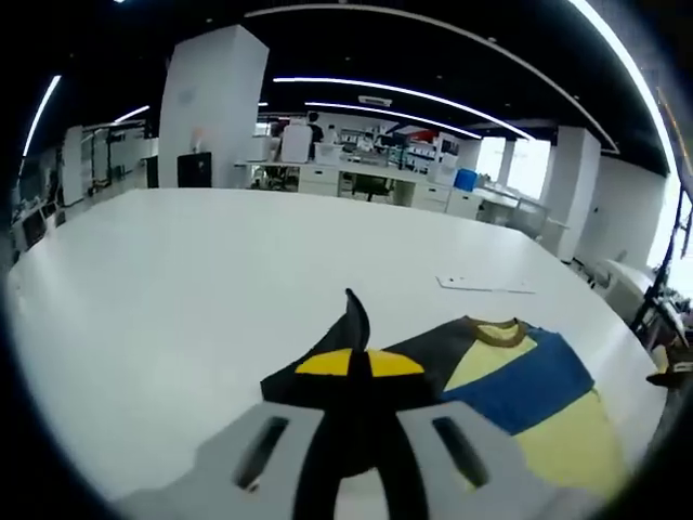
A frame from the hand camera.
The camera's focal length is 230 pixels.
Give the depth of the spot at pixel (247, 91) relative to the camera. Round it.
207 cm
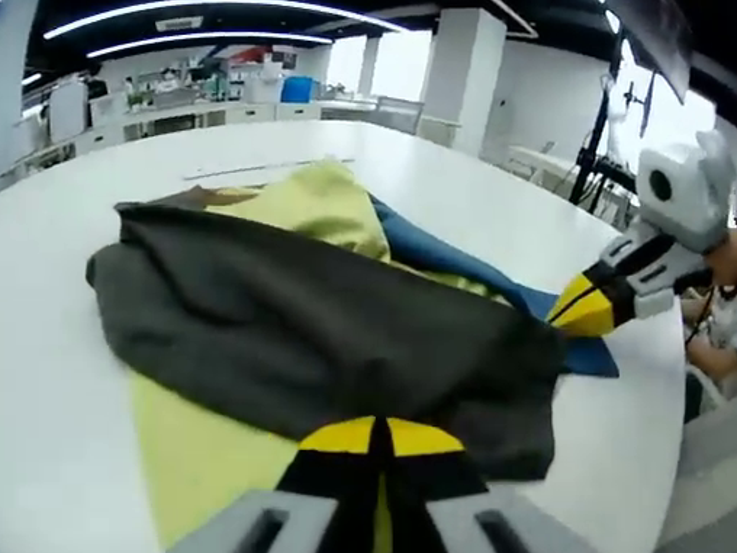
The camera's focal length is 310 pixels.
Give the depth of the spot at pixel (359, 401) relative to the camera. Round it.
12 cm
